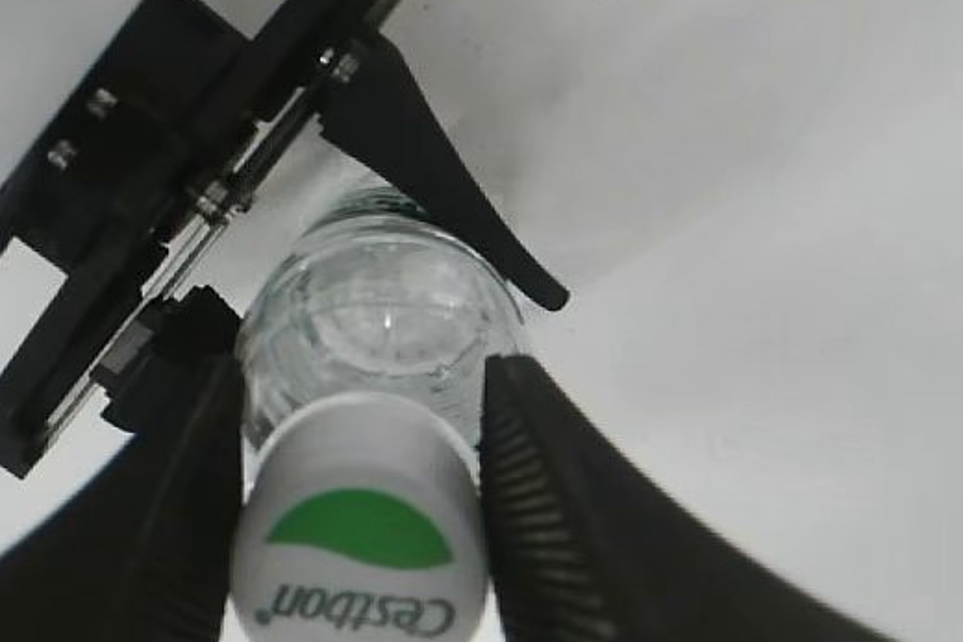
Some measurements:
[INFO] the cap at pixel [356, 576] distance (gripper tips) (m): 0.020
